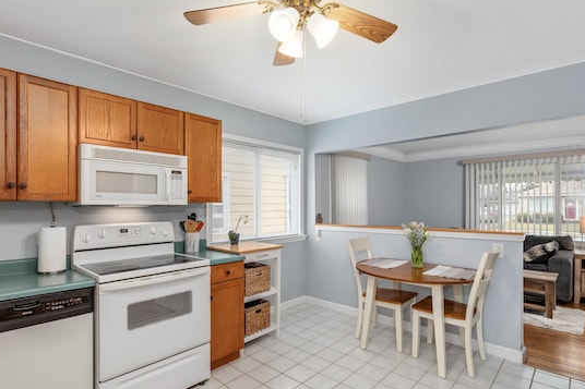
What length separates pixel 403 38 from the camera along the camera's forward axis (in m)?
2.24

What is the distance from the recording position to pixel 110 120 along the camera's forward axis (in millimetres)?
2358

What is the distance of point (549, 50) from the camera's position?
2.42 m

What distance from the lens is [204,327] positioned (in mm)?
2417

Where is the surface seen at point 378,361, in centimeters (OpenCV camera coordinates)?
(74, 146, 280)

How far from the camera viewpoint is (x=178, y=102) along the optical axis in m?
3.11

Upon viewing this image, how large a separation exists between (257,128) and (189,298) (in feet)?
7.25

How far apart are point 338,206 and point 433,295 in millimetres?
2255

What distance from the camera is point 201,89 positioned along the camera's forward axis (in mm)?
3194

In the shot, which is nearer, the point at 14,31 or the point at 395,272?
the point at 14,31

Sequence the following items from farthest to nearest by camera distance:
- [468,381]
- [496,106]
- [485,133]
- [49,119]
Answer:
1. [485,133]
2. [496,106]
3. [468,381]
4. [49,119]

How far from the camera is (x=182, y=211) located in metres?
3.07

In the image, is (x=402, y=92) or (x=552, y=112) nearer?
(x=552, y=112)

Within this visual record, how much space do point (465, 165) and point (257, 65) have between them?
16.8 ft

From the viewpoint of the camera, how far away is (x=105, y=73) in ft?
8.58

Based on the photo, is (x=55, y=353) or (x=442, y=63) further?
(x=442, y=63)

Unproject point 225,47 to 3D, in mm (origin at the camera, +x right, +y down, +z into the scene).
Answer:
(-488, -1060, 2336)

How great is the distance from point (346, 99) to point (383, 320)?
251cm

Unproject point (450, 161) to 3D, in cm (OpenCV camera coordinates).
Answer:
(308, -63, 648)

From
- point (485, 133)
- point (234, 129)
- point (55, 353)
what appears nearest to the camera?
point (55, 353)

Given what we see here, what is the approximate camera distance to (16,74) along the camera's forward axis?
196 cm

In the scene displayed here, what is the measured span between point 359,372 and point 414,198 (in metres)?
4.97

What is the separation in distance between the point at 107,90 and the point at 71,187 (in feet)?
3.07
